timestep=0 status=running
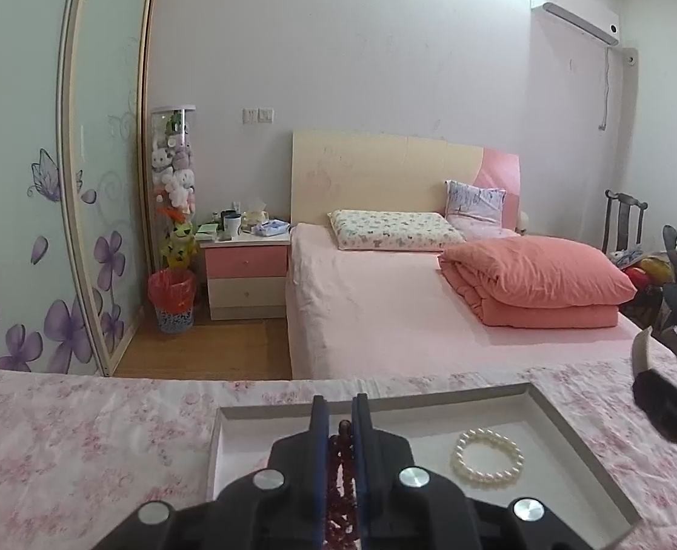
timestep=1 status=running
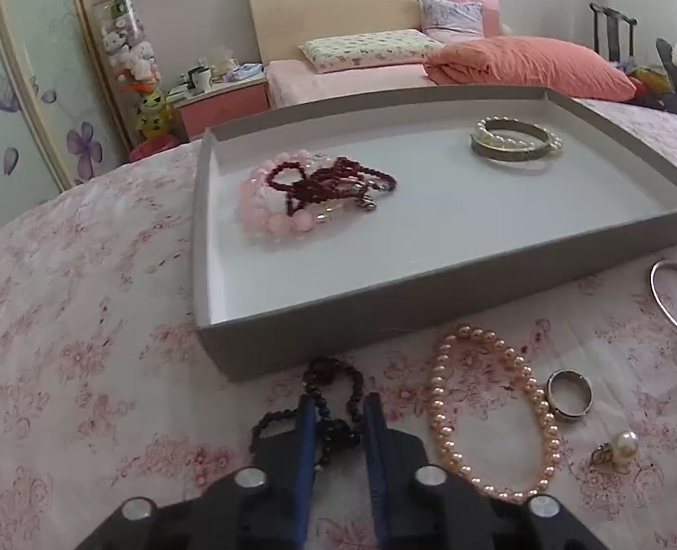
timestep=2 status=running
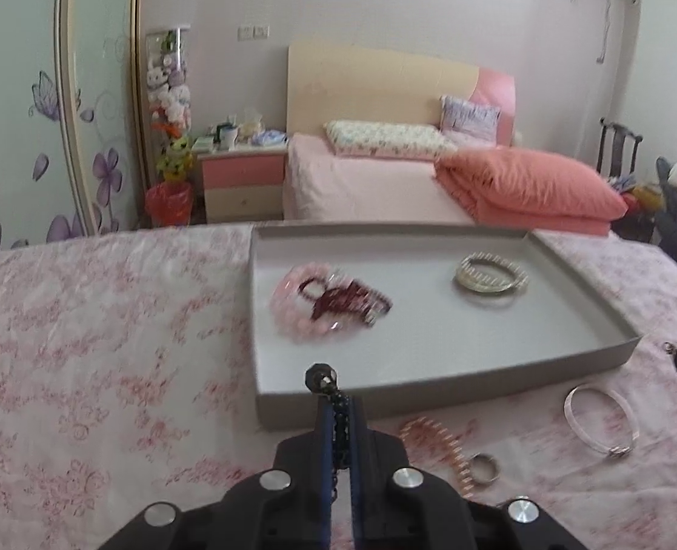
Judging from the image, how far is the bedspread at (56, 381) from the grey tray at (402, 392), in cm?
24.7 centimeters

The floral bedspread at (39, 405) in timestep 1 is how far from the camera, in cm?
13.6 centimeters

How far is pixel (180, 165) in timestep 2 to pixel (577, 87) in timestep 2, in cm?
285.6 centimeters

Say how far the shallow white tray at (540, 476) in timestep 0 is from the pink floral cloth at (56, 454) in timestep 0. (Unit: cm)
45.6 centimeters

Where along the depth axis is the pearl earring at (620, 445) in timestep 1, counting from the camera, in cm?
9.2 centimeters

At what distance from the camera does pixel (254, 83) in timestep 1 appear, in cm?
160.4 centimeters

